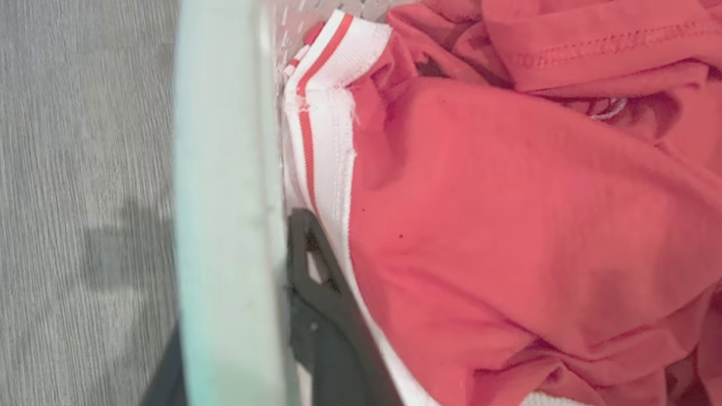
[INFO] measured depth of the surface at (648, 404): 181 millimeters
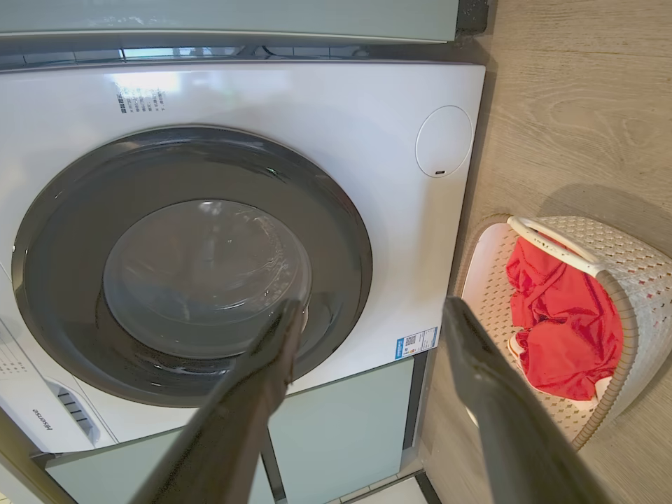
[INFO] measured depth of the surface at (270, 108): 455 millimeters
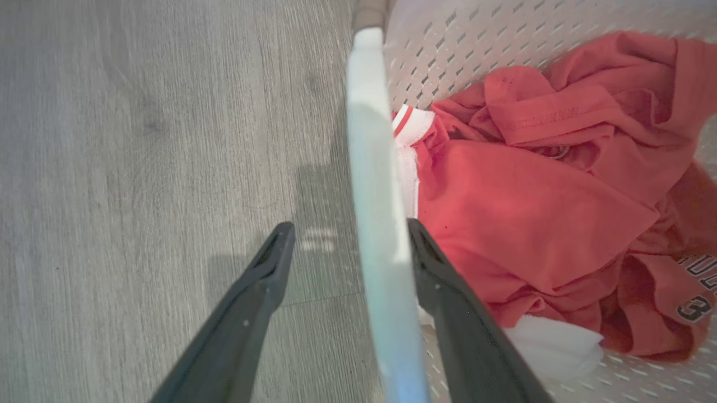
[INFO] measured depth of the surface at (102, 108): 225 millimeters
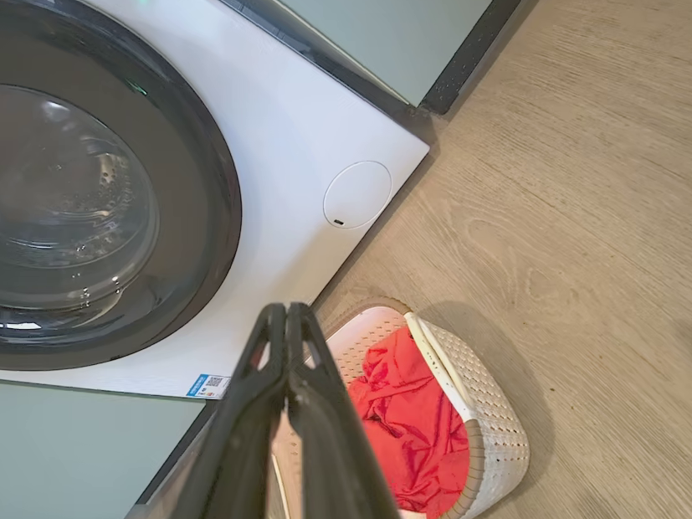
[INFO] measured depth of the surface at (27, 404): 594 millimeters
